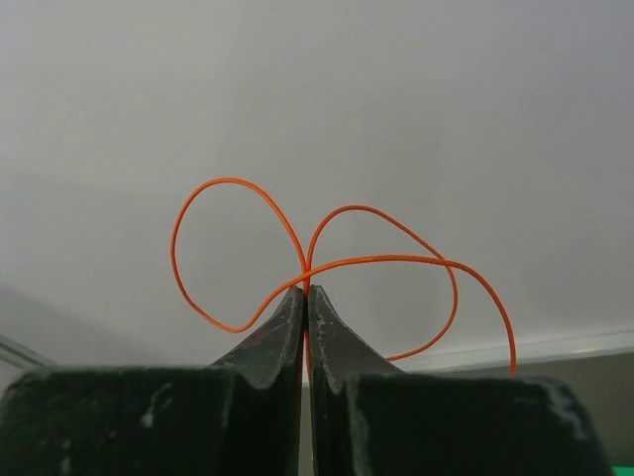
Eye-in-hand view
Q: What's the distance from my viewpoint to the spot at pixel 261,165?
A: ~41 cm
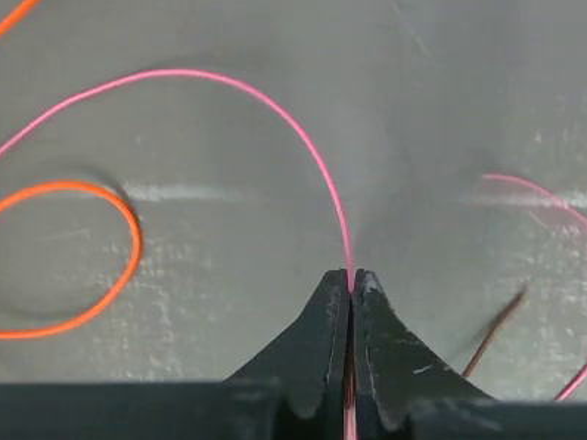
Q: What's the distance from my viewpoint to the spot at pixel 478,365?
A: ~17 cm
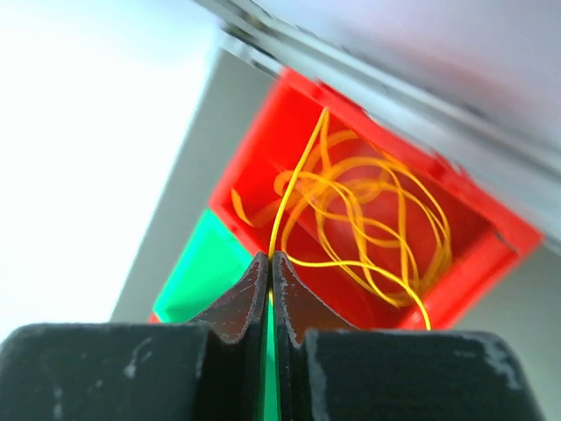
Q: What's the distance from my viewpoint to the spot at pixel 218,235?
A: ~27 cm
